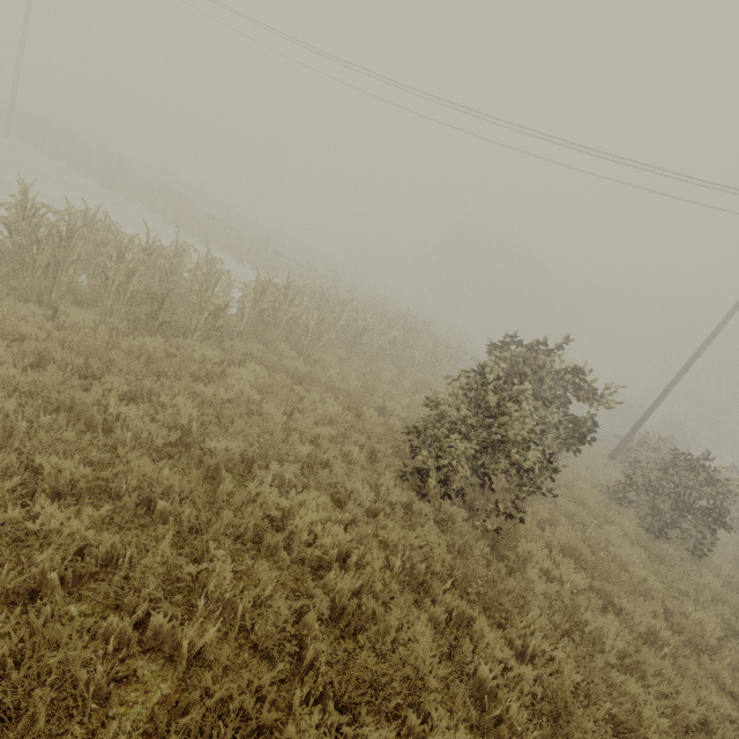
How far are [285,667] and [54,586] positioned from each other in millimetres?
2013

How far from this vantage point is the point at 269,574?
4094mm

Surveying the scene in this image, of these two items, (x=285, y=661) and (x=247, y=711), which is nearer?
(x=247, y=711)

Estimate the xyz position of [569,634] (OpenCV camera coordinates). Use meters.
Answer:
(2.81, 3.72, 5.19)

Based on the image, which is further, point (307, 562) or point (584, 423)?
point (584, 423)

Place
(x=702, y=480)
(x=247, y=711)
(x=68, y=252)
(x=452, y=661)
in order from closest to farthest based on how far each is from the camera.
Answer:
(x=247, y=711)
(x=452, y=661)
(x=68, y=252)
(x=702, y=480)

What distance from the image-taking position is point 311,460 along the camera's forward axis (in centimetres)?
612

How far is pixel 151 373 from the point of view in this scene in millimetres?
6414

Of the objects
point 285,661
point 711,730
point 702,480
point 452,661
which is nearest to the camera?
point 285,661

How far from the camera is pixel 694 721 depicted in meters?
4.32

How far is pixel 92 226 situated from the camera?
26.1ft

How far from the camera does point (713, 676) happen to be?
5.68m

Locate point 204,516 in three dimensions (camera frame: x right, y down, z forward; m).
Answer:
(-1.69, 1.51, 3.79)

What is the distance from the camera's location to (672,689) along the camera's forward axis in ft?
16.6

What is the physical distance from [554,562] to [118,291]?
9.66 m

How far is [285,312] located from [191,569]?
8191 mm

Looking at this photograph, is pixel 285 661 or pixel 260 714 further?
pixel 285 661

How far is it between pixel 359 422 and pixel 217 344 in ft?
11.9

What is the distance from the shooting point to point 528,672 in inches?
157

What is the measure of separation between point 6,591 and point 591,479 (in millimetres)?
14665

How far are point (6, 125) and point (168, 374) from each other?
30453 millimetres

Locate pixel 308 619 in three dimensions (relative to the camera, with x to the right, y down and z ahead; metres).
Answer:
(-0.58, 2.40, 3.54)
